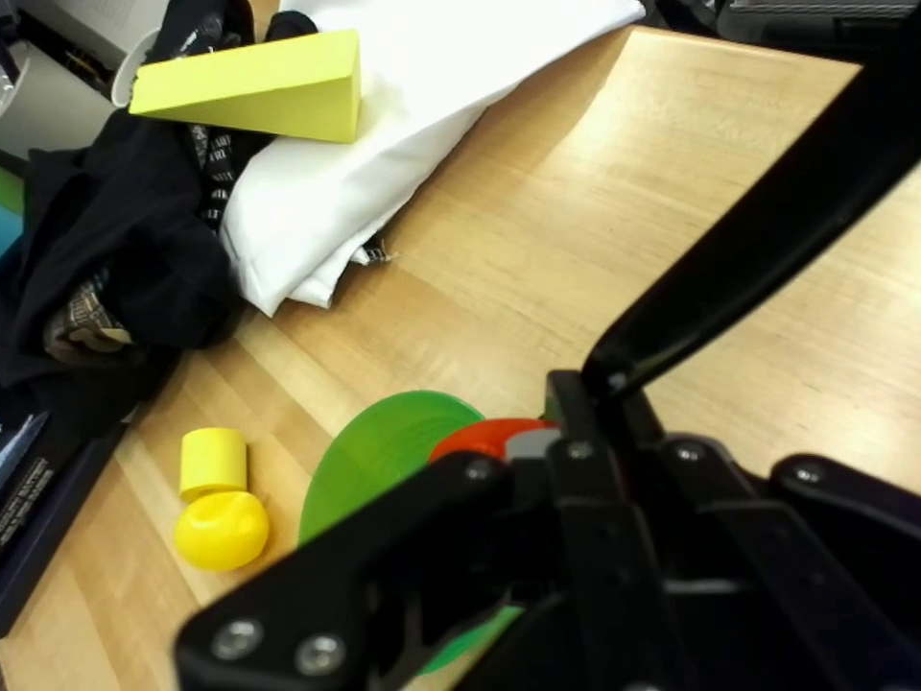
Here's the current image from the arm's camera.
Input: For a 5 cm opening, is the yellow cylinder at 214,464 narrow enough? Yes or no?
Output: Yes.
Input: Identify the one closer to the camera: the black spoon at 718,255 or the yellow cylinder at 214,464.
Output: The black spoon.
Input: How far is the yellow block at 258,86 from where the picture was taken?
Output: Approximately 43.0 cm.
